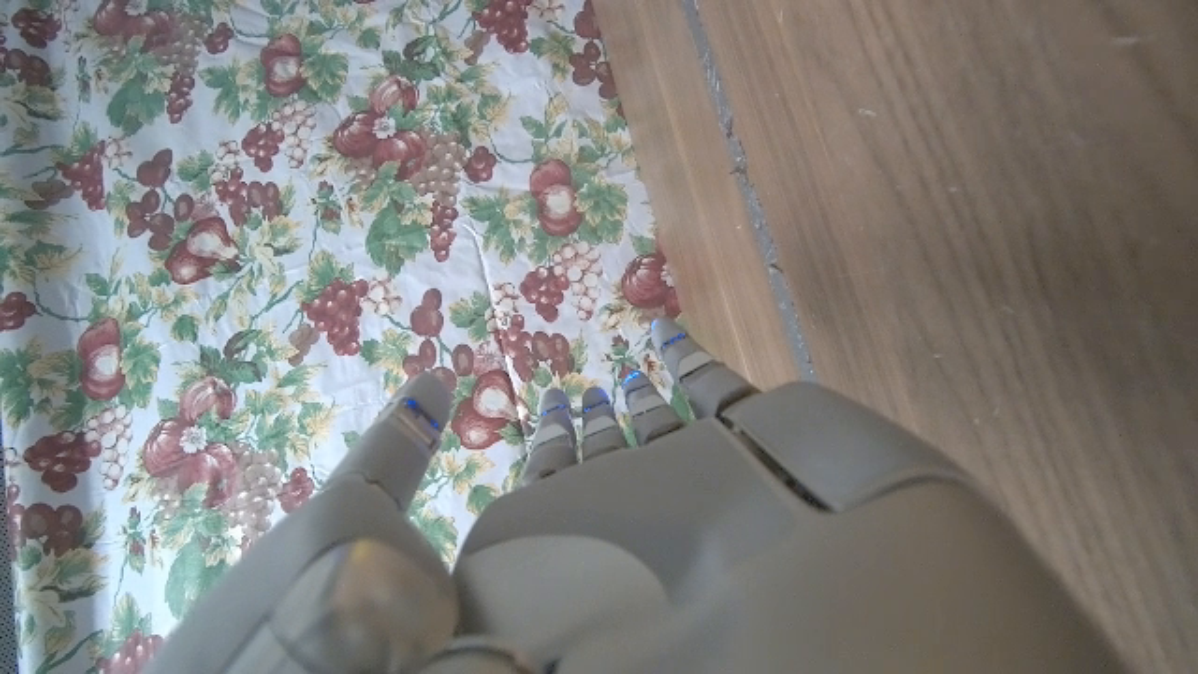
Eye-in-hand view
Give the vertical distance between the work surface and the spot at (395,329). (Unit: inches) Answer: 13.3
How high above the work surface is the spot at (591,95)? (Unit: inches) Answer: 1.3
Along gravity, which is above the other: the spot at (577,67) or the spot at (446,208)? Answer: spot at (446,208)
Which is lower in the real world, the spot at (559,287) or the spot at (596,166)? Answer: spot at (596,166)
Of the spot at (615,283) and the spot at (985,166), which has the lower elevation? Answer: spot at (985,166)
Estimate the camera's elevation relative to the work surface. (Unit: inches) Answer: 4.4
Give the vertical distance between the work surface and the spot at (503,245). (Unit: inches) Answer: 7.5
